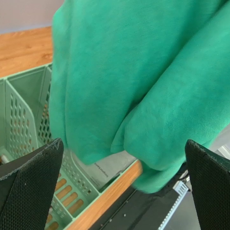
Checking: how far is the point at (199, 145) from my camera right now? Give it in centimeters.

It's about 12.5 centimeters away.

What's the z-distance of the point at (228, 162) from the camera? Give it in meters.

I'd say 0.099 meters.

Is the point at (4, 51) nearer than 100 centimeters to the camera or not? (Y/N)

Y

